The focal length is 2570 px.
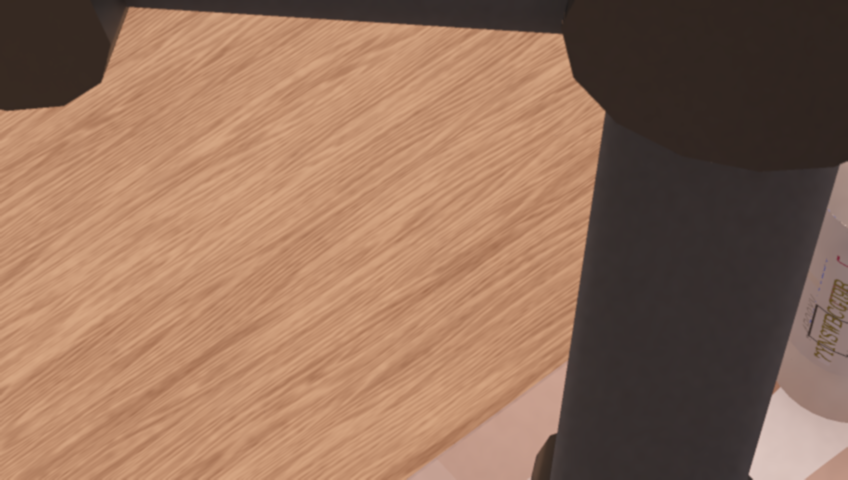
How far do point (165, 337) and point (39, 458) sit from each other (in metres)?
0.134

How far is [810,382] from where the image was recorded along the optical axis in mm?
1149

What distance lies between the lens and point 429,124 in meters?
2.040

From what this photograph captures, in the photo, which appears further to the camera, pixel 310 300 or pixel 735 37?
pixel 310 300

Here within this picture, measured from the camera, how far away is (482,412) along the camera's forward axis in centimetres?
190.2

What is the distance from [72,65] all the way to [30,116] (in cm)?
132.8

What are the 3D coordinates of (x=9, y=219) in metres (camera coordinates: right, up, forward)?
(-0.321, 0.016, 1.988)

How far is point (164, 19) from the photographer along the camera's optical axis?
2092 millimetres

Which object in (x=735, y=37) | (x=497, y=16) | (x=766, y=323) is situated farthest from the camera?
(x=766, y=323)

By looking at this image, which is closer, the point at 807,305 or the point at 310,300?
the point at 807,305

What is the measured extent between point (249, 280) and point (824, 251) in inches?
37.04

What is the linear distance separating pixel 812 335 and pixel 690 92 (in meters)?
0.484

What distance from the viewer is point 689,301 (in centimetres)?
76.5

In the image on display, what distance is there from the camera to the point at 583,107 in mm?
2050

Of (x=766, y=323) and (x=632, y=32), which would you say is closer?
(x=632, y=32)

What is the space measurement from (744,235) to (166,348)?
1.232 meters

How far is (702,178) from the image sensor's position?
71.0 centimetres

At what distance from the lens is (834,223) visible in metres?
1.049

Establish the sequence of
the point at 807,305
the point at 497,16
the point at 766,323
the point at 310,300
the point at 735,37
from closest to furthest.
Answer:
the point at 735,37
the point at 497,16
the point at 766,323
the point at 807,305
the point at 310,300

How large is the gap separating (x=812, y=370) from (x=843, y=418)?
3.6cm

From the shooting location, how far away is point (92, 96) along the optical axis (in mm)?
2051

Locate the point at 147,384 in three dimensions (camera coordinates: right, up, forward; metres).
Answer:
(-0.206, -0.107, 1.912)

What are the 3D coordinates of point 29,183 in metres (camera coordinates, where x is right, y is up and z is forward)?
(-0.308, 0.044, 2.006)
